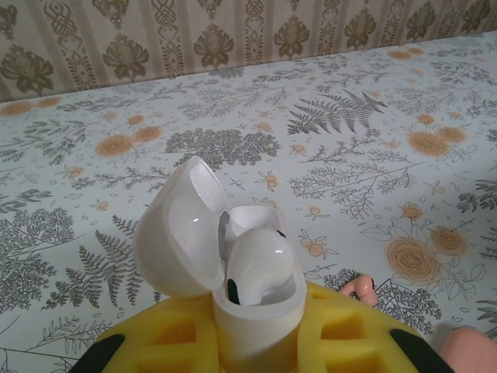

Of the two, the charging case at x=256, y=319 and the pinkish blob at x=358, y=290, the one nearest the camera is the charging case.
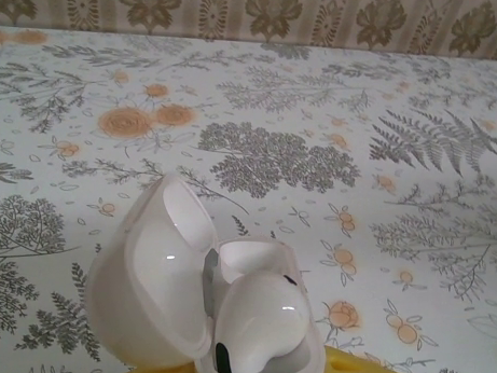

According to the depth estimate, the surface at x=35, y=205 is 264 mm from the camera.
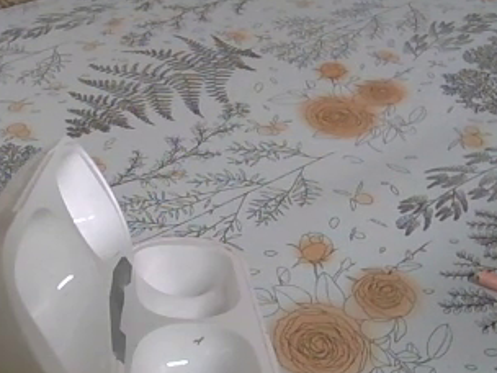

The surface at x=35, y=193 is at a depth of 79 mm.
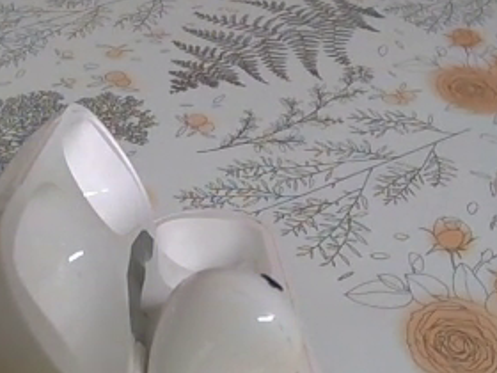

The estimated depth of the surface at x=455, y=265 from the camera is 287 mm.
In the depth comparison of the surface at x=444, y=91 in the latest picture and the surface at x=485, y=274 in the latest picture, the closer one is the surface at x=485, y=274 in the latest picture.
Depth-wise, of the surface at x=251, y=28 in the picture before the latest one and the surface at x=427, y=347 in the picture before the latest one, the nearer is the surface at x=427, y=347 in the picture before the latest one.
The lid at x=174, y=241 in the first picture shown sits 59 mm from the camera.
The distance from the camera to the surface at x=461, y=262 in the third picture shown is 307 mm.
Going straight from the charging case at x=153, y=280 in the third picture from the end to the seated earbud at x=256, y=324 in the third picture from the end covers 17 mm.
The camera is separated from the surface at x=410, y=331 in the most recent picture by 261 mm.
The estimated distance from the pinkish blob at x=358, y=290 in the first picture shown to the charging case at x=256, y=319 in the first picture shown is 181 mm.
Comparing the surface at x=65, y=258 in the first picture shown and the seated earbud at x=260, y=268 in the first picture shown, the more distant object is the surface at x=65, y=258 in the first picture shown.
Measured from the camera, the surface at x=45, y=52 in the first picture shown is 437 mm away.
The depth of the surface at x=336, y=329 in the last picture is 260 mm.
